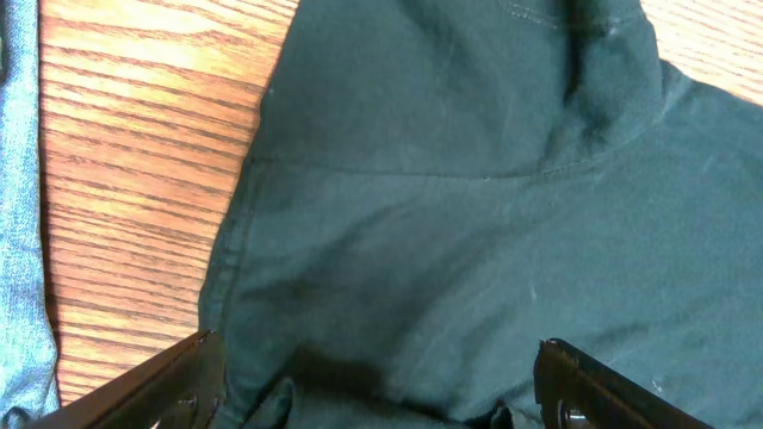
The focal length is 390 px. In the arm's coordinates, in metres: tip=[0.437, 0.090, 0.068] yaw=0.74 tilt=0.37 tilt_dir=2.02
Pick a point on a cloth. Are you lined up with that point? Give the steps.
Cloth: at (28, 346)
Where the gripper would land: (361, 275)
Offset right in the picture ≈ -0.130 m
Offset up in the picture ≈ -0.024 m
Picture right, in the arm's axes = (cos(yaw), sin(yaw)) = (cos(0.74), sin(0.74)) = (0.738, 0.674)
Picture up, in the arm's axes = (-sin(yaw), cos(yaw)) = (-0.674, 0.738)
Move = offset right × picture right + offset up × picture up = -0.130 × (0.738, 0.674) + (-0.024) × (-0.674, 0.738) = (-0.080, -0.105) m
Goal = tip + move = (0.437, 0.090) + (-0.080, -0.105) = (0.357, -0.015) m
Length of the move = √((-0.080)² + (-0.105)²) = 0.132 m
Lined up (within 0.02 m)? 0.132 ≥ 0.02, so no
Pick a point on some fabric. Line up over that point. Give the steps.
Fabric: at (498, 197)
Where the gripper would land: (361, 275)
Offset right in the picture ≈ 0.060 m
Offset up in the picture ≈ 0.035 m
Picture right, in the arm's axes = (cos(yaw), sin(yaw)) = (cos(0.74), sin(0.74)) = (0.738, 0.674)
Picture up, in the arm's axes = (-sin(yaw), cos(yaw)) = (-0.674, 0.738)
Move = offset right × picture right + offset up × picture up = 0.060 × (0.738, 0.674) + 0.035 × (-0.674, 0.738) = (0.021, 0.066) m
Goal = tip + move = (0.437, 0.090) + (0.021, 0.066) = (0.458, 0.156) m
Length of the move = √(0.021² + 0.066²) = 0.069 m
Lined up before moving (within 0.02 m)? 0.069 ≥ 0.02, so no
